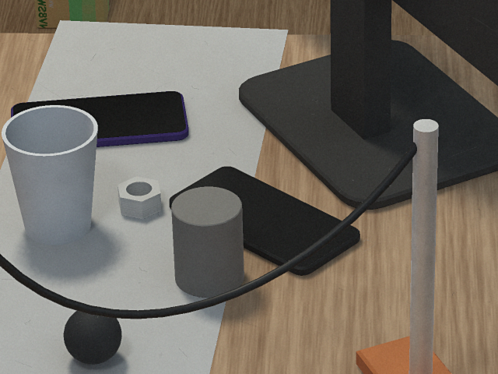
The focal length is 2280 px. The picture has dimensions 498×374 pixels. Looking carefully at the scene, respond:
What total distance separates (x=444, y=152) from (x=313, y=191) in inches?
4.50

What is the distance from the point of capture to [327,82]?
76.53 inches

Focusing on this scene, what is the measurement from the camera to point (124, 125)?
1.897m

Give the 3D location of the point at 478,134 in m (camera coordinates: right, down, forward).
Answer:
(0.188, -0.043, 1.869)

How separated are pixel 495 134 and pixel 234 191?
0.741 ft

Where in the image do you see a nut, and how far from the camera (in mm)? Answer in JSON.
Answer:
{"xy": [139, 197], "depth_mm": 1790}

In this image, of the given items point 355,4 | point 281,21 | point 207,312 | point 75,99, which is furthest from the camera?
point 281,21

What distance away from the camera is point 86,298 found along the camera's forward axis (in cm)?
170.9

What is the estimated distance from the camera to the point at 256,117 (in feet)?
6.278

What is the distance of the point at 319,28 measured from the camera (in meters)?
3.280

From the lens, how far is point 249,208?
5.871 ft

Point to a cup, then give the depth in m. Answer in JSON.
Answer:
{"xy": [53, 171], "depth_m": 1.720}

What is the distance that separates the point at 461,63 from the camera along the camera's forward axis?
6.517ft

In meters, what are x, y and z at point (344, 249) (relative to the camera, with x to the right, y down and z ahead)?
(0.073, 0.048, 1.748)

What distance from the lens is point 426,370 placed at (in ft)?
5.173

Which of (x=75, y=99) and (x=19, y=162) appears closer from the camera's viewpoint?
(x=19, y=162)

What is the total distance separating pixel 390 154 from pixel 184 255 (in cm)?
23.7

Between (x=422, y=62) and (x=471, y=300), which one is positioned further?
(x=422, y=62)
